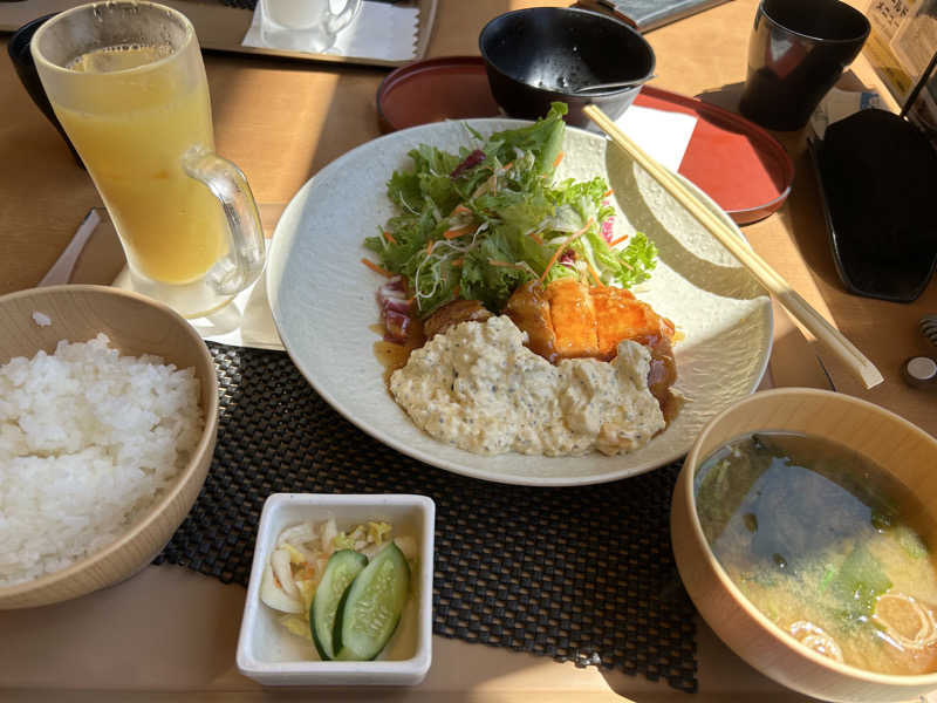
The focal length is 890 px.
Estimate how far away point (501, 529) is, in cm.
39.1
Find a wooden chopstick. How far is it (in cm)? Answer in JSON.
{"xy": [745, 256], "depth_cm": 46.3}
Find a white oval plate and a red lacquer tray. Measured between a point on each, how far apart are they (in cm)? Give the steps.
White oval plate: pixel (351, 309), depth ≈ 45.9 cm
Red lacquer tray: pixel (704, 162), depth ≈ 57.7 cm
Difference in the image plane ≈ 23.6 cm
Depth difference = 57.7 - 45.9 = 11.8 cm
Distance = sqrt(difference in the image plane^2 + depth difference^2) = sqrt(23.6^2 + 11.8^2) = 26.4 cm
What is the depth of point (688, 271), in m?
0.488
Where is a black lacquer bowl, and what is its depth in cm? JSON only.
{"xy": [563, 61], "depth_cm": 59.4}
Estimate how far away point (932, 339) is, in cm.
48.5
